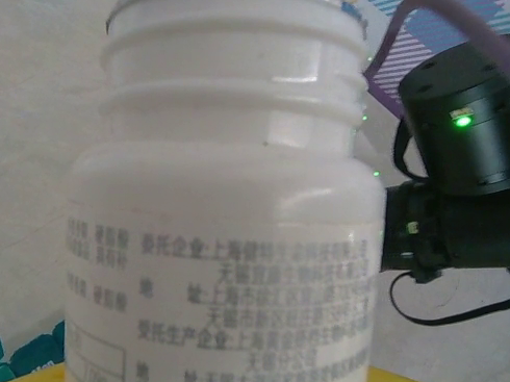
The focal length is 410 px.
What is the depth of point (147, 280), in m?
0.050
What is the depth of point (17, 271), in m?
0.302
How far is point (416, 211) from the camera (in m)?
0.238
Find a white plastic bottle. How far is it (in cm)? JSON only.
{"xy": [225, 223], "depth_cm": 4.8}
